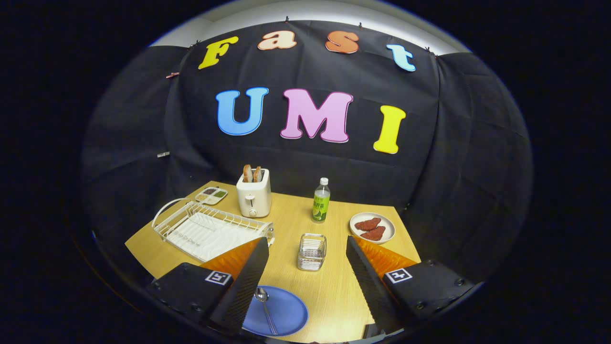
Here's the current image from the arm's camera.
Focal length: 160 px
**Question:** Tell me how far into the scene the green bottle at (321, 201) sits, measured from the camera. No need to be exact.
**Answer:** 574 millimetres

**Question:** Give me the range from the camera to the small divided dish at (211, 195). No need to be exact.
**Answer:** 720 millimetres

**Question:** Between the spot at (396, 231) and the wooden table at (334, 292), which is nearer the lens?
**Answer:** the wooden table at (334, 292)

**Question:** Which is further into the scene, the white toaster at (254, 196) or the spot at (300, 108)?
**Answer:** the spot at (300, 108)

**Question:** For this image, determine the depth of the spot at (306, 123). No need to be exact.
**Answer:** 743 millimetres

